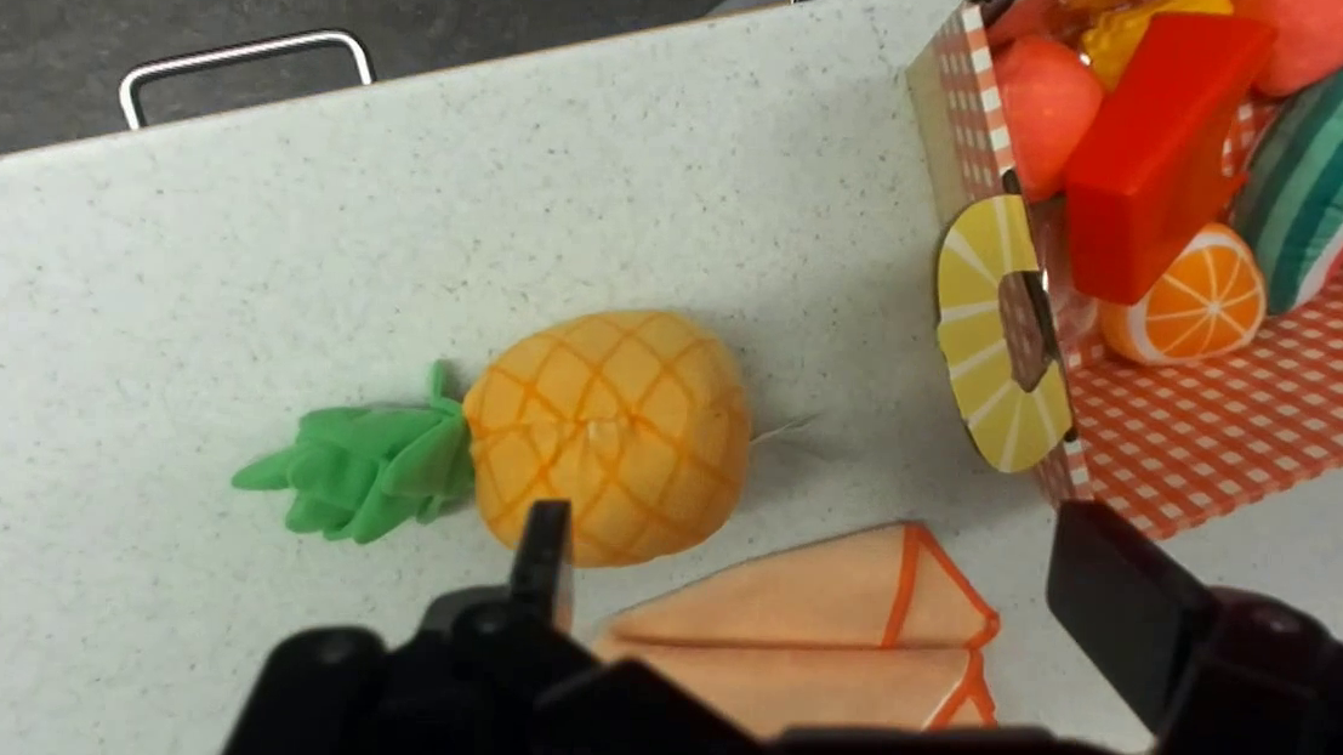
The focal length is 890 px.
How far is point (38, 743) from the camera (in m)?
0.34
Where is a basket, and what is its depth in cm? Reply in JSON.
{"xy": [1204, 435], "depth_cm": 31.0}
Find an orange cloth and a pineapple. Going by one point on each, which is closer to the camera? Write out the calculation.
Orange cloth: pixel (826, 639), depth ≈ 37.1 cm
Pineapple: pixel (599, 420), depth ≈ 26.5 cm
Compare the depths: 26.5 < 37.1
Closer to the camera: pineapple
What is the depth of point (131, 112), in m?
0.38
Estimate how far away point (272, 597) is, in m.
0.34
